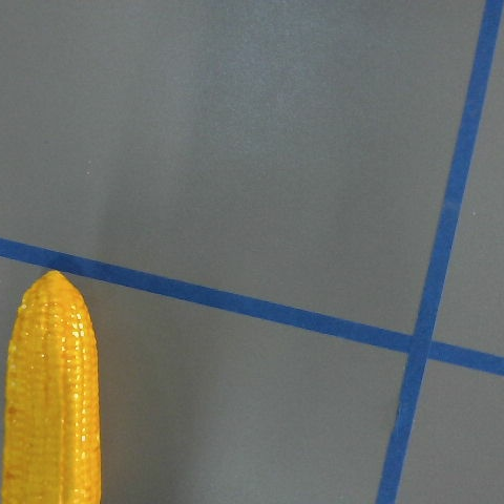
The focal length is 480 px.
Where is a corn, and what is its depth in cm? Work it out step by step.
Pixel: (51, 415)
Edge pixels: (6, 387), (98, 387)
Size in the image = 98 - 6 = 92 px
True size ~ 4.4 cm
Depth = focal length * true size / size in the image = 480 * 4.4 / 92 = 23.0 cm
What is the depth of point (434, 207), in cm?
26.4
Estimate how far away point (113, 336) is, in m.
0.267
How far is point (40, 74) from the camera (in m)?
0.272
